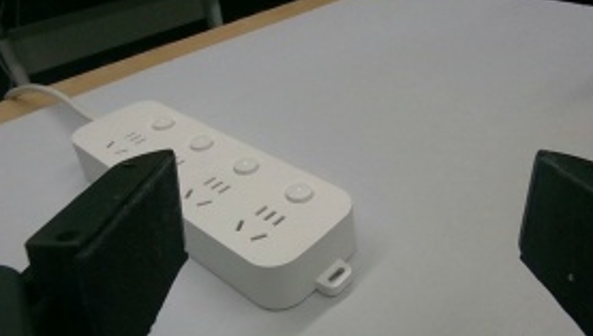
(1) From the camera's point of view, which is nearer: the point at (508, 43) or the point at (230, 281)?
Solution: The point at (230, 281).
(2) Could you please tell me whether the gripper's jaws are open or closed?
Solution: Open
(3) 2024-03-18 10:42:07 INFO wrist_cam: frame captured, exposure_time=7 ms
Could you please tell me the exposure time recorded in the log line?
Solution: The recorded exposure time is 7 ms.
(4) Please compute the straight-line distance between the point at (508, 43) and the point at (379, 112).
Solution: 196 mm.
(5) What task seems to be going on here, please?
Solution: The gripper seems to be approaching a white power strip, perhaps to grasp it or press one of its buttons.
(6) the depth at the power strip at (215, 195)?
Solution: 257 mm.
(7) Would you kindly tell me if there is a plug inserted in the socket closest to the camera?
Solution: No, it's empty.
